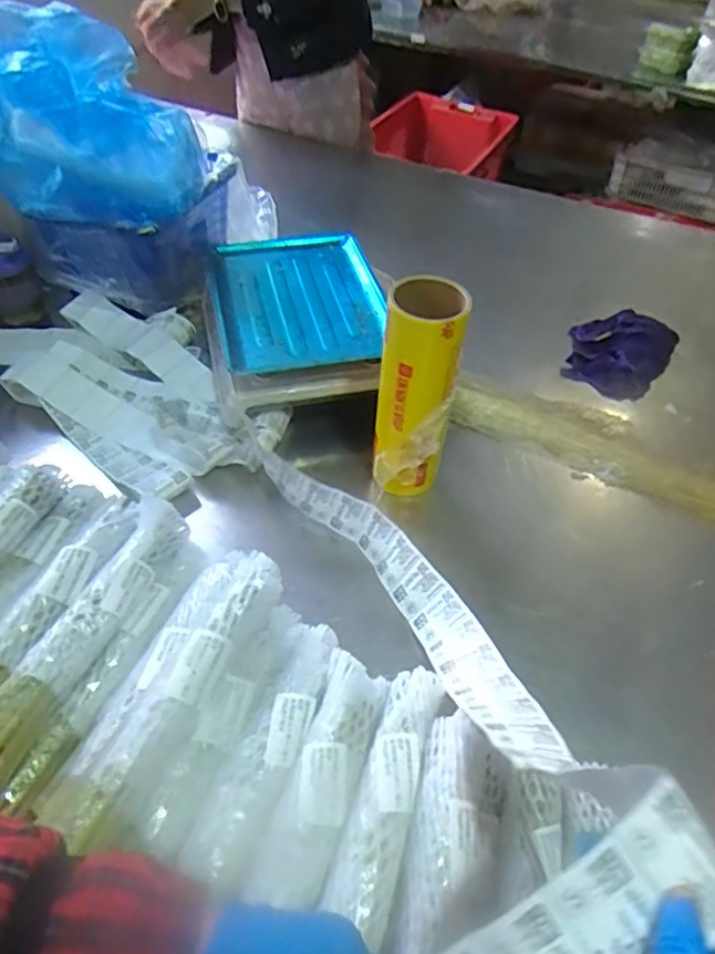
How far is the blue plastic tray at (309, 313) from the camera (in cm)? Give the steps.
Edges: (215, 307), (387, 307)
Actual span ~ 24.6 cm
Span in the image = 387 - 215 = 172 px
Focal length ~ 630 px
Depth = focal length * actual span / span in the image = 630 * 24.6 / 172 = 90.1 cm
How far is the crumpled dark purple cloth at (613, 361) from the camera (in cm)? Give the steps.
Edges: (570, 328), (662, 374)
Actual span ~ 16.7 cm
Span in the image = sqrt((662 - 570)**2 + (374 - 328)**2) = 103 px
Depth = focal length * actual span / span in the image = 630 * 16.7 / 103 = 102.1 cm
